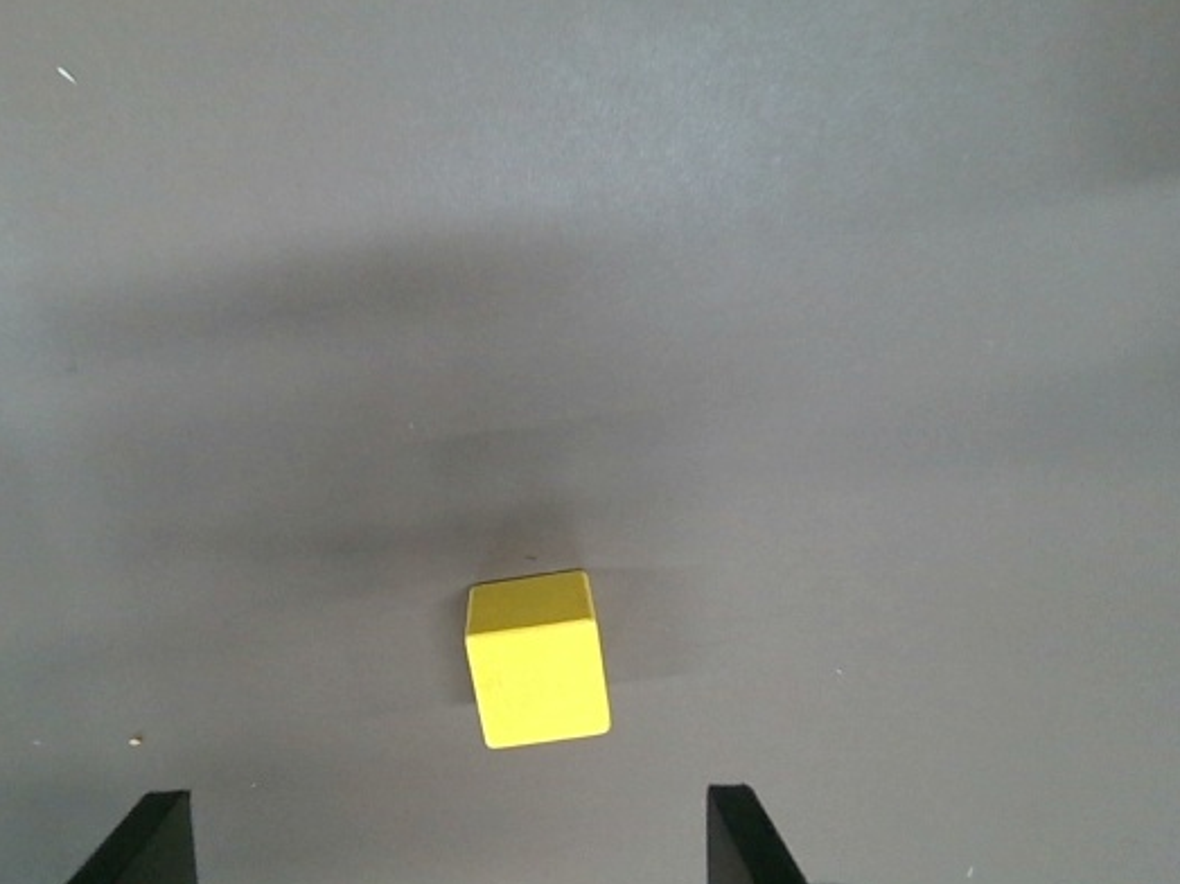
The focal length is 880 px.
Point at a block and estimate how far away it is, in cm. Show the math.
Position in the image: (538, 659)
Opposite edges: (523, 576), (547, 743)
Span in pixels = √((547 − 523)² + (743 − 576)²) = 169 px
Physical span ≈ 6.8 cm
Depth = focal length × physical span / span in pixels = 880 × 6.8 / 169 = 35.4 cm
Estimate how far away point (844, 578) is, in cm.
36.7
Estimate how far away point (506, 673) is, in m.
0.329
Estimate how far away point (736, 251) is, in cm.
32.9
